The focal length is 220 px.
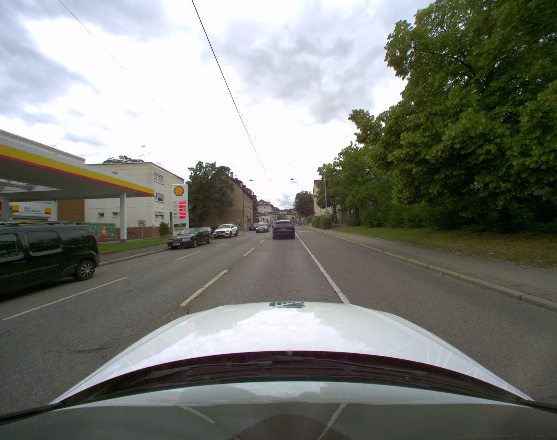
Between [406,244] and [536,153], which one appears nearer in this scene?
[536,153]

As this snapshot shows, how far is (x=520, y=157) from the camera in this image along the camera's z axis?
6.03m

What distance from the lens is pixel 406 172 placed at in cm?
912

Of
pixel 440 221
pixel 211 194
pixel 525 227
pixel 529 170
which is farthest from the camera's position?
pixel 211 194

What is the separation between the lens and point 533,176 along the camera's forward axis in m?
5.88

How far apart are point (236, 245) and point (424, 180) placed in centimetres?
1148

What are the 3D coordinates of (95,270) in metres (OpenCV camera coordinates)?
(-6.09, 1.65, 7.34)

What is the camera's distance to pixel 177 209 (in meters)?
24.5

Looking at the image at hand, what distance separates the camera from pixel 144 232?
95.1 ft

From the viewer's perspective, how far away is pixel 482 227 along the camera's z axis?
32.2ft

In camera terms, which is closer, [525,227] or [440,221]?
[525,227]

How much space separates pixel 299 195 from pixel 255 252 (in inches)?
2577

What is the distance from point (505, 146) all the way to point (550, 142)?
4.19 ft

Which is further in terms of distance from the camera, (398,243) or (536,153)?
(398,243)

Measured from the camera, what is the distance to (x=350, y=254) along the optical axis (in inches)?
375

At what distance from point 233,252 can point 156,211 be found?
942 inches

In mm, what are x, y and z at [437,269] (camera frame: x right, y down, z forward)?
(4477, 1373, 5953)

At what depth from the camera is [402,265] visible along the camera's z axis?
6949 mm

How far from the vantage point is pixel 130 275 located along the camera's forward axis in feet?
23.6

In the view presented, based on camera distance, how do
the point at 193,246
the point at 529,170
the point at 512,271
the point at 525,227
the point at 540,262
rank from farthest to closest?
the point at 193,246, the point at 525,227, the point at 529,170, the point at 540,262, the point at 512,271

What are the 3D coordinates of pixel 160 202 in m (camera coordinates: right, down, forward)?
(-17.02, -2.50, 31.58)

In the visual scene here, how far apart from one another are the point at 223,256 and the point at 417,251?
842 cm

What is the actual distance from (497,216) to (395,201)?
4.38 m
